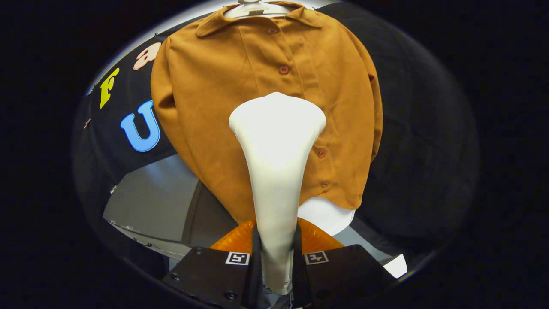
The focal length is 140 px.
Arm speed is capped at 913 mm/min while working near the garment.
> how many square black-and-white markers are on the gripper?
Two.
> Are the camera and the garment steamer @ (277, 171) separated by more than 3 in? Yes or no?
Yes
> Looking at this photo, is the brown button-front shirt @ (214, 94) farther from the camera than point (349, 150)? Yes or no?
No
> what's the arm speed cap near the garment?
The arm speed is capped at 913 mm/min.
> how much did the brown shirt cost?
Can't tell from the photo.
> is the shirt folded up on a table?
No, it's hanging up.
